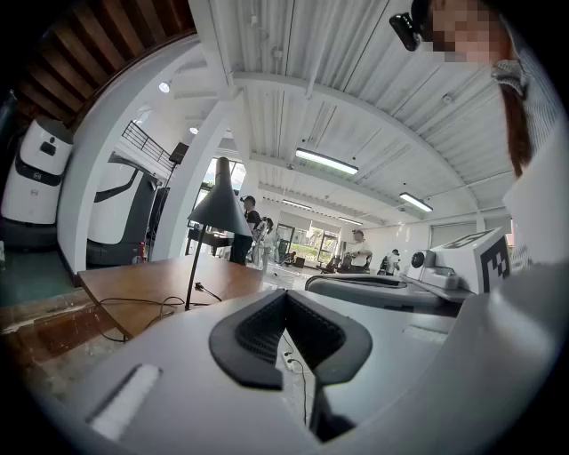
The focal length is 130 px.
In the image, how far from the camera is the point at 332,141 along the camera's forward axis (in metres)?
2.076

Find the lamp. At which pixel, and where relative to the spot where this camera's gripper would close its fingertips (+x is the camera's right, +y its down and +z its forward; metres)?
(220, 199), offset (-0.160, -0.117, 0.186)

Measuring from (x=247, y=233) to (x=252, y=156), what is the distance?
123.92 inches

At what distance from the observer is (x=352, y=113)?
4.578 feet

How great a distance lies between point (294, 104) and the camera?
4.970 feet

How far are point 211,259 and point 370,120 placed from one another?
255.4 cm

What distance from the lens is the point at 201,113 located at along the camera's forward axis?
3.766 meters

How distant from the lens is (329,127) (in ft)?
5.869

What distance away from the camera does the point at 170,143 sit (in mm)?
4255

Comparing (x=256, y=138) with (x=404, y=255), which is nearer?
(x=256, y=138)

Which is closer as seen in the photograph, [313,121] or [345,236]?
[313,121]

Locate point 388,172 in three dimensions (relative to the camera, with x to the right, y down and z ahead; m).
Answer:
(2.181, -1.127, 2.290)

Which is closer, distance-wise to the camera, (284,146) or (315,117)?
(315,117)

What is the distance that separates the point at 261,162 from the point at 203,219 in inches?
119.83

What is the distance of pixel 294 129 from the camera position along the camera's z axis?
201.7 centimetres

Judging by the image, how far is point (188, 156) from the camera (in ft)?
4.024

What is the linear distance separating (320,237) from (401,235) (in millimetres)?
3078

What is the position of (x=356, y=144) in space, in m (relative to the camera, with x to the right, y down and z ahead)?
(1.225, -1.414, 1.939)
